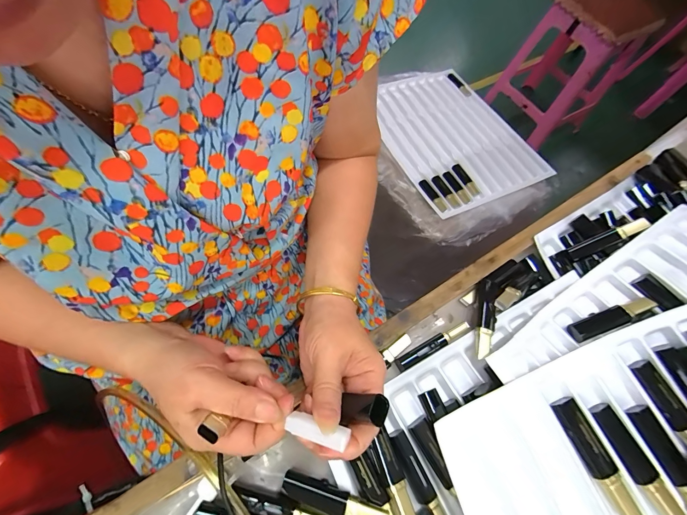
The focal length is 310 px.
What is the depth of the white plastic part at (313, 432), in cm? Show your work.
Edge pixels: (285, 419), (349, 442)
Physical size ≈ 4.3 cm
Size in pixels = √((349 − 285)² + (442 − 419)²) = 68 px
Distance from the camera = focal length × physical size ÷ size in pixels = 310 × 4.3 ÷ 68 = 19.6 cm
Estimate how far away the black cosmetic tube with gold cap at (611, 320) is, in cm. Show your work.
Edge pixels: (570, 335), (654, 302)
Physical size ≈ 8.9 cm
Size in pixels = √((654 − 570)² + (335 − 302)²) = 90 px
Distance from the camera = focal length × physical size ÷ size in pixels = 310 × 8.9 ÷ 90 = 30.7 cm
